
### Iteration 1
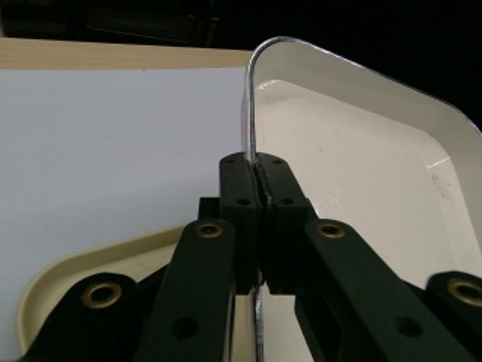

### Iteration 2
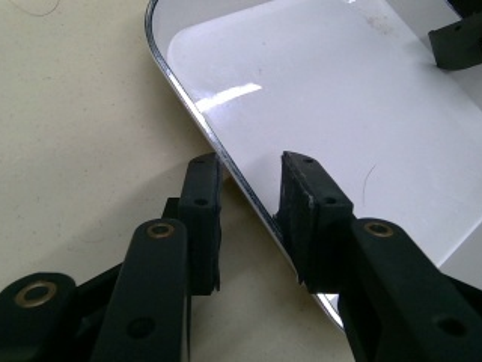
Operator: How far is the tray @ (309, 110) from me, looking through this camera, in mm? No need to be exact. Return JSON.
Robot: {"value_mm": 134}
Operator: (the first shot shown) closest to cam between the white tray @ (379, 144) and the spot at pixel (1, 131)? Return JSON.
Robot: {"value": "white tray @ (379, 144)"}
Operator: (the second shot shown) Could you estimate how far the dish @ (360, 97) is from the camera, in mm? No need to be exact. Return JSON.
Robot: {"value_mm": 149}
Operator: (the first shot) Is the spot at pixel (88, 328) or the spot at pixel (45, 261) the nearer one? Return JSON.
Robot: {"value": "spot at pixel (88, 328)"}
